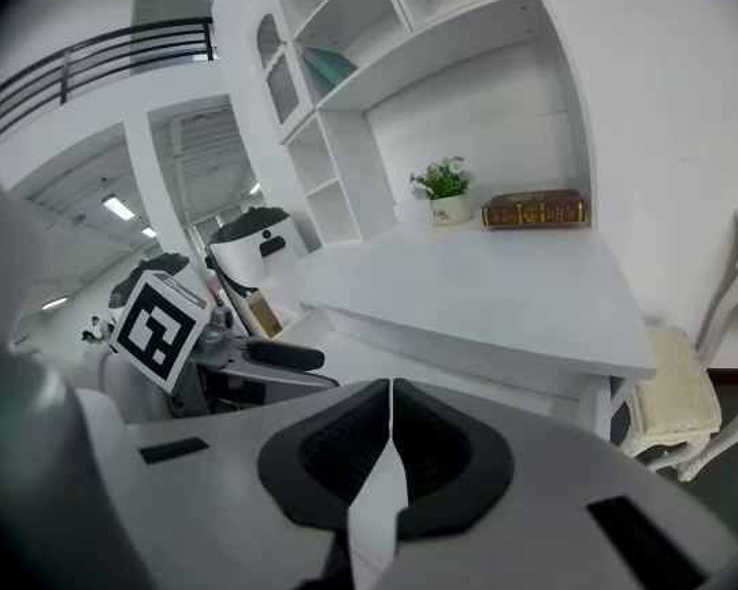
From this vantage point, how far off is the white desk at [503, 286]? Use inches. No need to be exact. roughly 10in
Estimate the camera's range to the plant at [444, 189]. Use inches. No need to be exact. roughly 19in
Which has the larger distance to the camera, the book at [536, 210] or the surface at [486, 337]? the book at [536, 210]
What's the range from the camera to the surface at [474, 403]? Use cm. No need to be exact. roughly 7cm
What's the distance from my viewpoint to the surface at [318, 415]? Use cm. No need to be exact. roughly 7cm
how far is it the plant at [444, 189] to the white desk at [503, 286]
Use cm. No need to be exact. roughly 36cm
